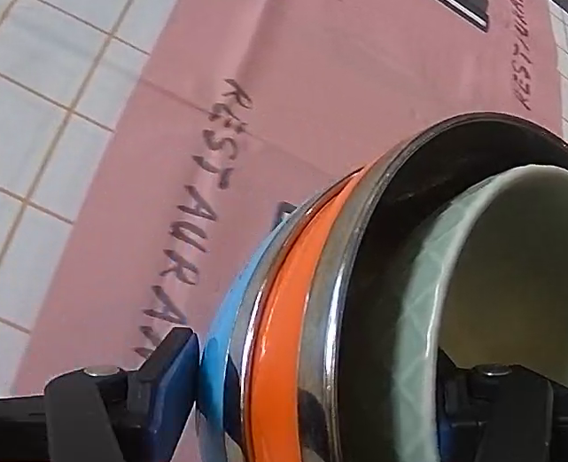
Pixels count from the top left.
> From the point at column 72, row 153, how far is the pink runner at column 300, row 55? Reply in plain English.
Around 145 mm, point to point.
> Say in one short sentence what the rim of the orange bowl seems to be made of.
The rim seems to be made of shiny metal.
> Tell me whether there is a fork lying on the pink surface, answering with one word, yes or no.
No
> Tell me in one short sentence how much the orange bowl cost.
I can't tell the orange bowl's price from a photo.
